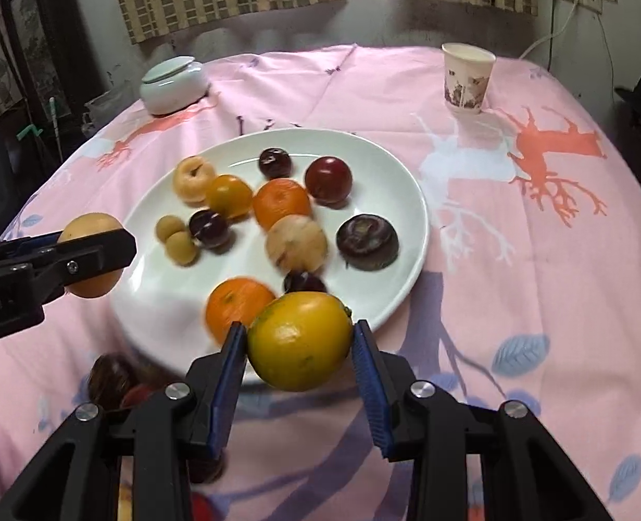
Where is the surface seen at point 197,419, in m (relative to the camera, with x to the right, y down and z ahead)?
(-0.029, 0.039, 0.066)

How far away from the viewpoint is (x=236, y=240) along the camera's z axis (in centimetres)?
25.7

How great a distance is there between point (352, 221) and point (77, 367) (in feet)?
0.826

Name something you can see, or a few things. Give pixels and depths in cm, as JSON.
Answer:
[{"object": "yellow-green citrus", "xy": [299, 340], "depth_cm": 10.4}]

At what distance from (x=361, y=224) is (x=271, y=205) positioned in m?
0.068

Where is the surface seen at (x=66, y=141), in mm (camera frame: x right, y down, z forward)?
(-1353, -630, 1228)

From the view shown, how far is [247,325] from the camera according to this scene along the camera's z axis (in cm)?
17.0

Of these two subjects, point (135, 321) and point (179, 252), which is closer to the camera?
point (135, 321)

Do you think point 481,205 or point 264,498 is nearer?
point 264,498

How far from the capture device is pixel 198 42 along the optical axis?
3.351 ft

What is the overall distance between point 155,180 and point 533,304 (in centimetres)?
40.8

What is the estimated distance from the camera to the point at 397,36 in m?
0.871

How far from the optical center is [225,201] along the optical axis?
0.835ft

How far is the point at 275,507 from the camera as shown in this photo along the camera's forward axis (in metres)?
0.135

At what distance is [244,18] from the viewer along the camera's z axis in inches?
36.37

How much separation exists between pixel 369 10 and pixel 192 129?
2.732ft

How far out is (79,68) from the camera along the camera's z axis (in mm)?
1049

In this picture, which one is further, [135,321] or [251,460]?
[135,321]
